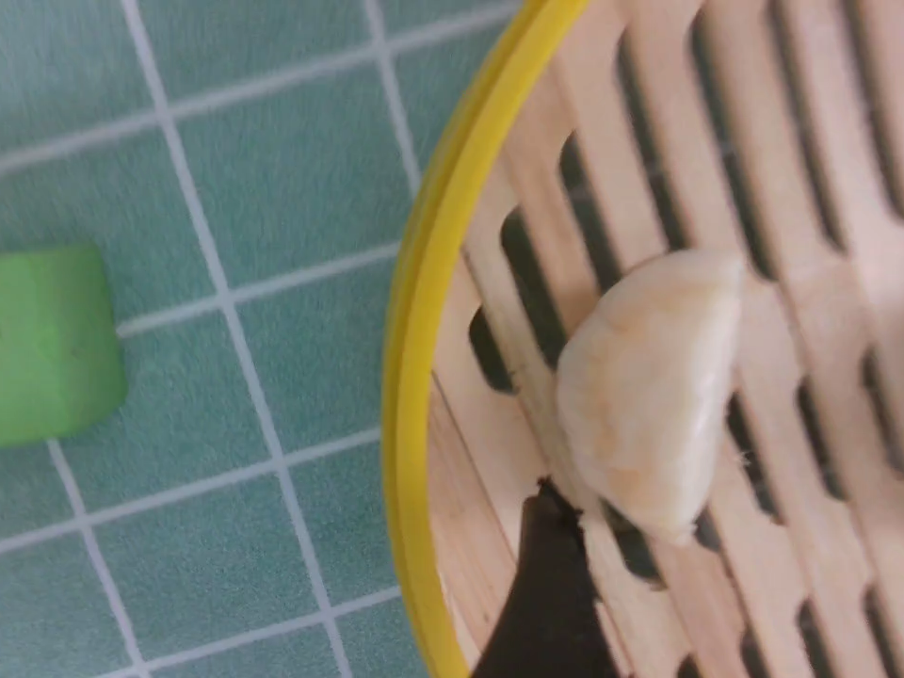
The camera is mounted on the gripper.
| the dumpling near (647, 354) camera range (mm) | 153 |
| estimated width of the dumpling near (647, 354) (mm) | 32 |
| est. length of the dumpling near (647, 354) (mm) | 50 |
